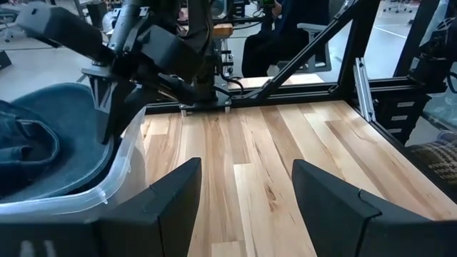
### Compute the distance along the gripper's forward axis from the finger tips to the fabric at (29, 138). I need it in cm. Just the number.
15.7

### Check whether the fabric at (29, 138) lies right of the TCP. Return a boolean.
false

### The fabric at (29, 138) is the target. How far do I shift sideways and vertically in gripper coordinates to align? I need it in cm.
left by 25.1 / down by 4.8

